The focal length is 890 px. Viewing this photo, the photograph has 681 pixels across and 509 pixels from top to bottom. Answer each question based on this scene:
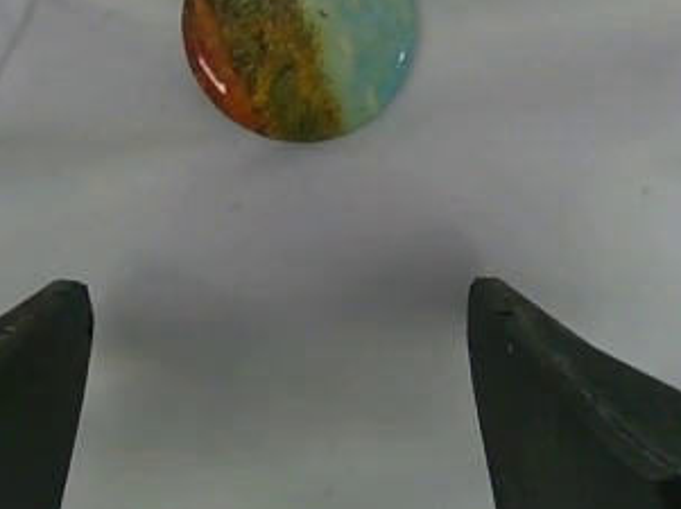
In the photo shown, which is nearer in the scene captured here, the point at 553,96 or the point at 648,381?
the point at 648,381

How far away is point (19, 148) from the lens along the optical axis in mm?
179

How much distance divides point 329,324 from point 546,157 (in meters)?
0.057

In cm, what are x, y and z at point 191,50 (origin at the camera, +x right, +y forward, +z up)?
(-2.9, 16.9, 4.0)

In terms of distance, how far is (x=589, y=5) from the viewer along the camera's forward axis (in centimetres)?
16.5

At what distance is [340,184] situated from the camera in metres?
0.179

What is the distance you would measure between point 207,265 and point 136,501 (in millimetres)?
61

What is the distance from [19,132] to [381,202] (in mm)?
75

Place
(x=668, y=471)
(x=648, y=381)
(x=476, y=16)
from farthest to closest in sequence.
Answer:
(x=476, y=16) → (x=648, y=381) → (x=668, y=471)

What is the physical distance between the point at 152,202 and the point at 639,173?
9.8cm

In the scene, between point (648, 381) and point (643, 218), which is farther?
point (643, 218)

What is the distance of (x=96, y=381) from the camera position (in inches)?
7.79

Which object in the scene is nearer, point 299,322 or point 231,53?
point 231,53

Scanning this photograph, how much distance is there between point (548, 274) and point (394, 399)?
4.3cm

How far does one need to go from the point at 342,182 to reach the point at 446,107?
0.084ft

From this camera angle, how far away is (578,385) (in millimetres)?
97

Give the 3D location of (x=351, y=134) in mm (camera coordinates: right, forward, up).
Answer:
(2, 176, 24)

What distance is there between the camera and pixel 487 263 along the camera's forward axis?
184 millimetres

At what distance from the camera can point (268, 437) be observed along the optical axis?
0.201 metres

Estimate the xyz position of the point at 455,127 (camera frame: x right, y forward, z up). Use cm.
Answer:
(2.3, 17.4, 2.5)

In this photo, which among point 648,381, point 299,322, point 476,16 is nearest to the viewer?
point 648,381

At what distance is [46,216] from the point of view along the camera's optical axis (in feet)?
0.604

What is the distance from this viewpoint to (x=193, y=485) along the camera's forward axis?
0.675ft
